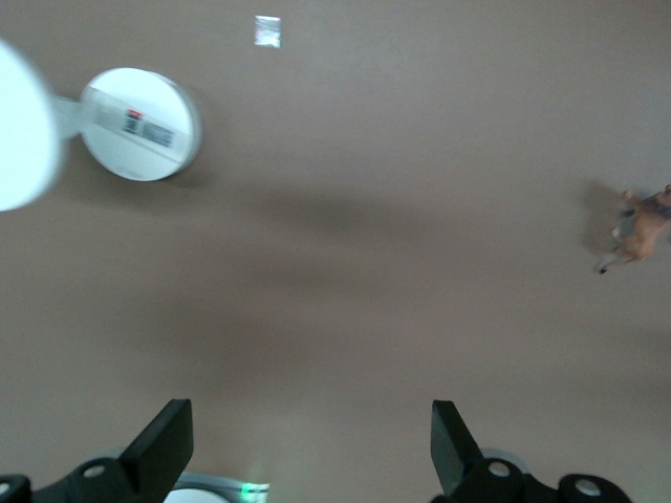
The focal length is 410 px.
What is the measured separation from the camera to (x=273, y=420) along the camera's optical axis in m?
0.61

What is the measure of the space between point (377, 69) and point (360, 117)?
0.180 ft

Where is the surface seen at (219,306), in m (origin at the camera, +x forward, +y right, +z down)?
(0.542, -0.159, 0.067)

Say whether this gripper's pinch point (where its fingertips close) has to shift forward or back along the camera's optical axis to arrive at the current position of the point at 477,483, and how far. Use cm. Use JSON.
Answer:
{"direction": "back", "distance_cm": 6.6}

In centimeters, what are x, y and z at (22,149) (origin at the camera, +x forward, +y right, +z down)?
(25.7, -20.2, -6.8)

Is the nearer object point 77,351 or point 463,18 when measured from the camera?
point 463,18

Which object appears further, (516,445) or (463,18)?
(516,445)

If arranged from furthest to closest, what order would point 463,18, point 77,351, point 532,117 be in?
point 77,351 > point 532,117 > point 463,18

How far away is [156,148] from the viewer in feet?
1.47

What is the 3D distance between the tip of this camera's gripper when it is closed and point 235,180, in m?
0.38

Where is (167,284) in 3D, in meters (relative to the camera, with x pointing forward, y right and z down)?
(0.530, -0.224, 0.037)

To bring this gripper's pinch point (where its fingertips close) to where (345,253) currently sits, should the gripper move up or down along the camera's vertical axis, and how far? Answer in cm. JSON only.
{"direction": "up", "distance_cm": 6.6}

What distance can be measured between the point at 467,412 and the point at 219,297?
1.319 feet

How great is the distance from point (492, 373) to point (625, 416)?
23.4cm

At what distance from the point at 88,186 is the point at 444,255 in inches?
17.61

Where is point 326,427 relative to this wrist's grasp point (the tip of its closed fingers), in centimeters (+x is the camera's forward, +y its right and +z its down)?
(44.8, -0.8, 19.6)

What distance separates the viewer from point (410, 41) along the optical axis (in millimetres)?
443

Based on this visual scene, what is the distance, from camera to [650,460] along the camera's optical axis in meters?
0.65

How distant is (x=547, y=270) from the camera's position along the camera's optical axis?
0.54 metres

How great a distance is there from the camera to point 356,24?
0.44 metres

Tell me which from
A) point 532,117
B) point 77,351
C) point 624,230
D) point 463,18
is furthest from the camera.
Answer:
point 77,351

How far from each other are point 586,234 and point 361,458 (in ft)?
1.52

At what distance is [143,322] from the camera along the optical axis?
0.55m

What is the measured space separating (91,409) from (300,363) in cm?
31.8

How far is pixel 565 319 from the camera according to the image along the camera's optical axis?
0.56 m

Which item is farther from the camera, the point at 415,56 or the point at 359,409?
the point at 359,409

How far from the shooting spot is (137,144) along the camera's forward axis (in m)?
0.44
